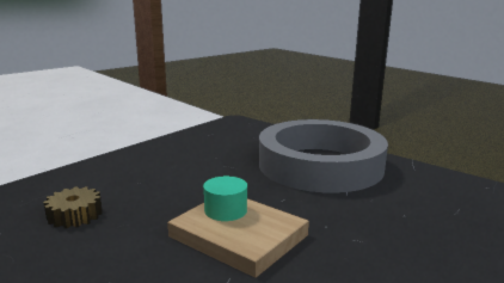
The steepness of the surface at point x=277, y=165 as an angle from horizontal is 90 degrees.
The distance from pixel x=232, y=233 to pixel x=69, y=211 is 4 in.
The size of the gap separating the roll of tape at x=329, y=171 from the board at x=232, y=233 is 2 in.
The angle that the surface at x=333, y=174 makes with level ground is 90 degrees.
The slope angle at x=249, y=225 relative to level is 0 degrees.
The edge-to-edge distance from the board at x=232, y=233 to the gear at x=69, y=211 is 2 in.
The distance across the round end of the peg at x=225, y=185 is 1 in.
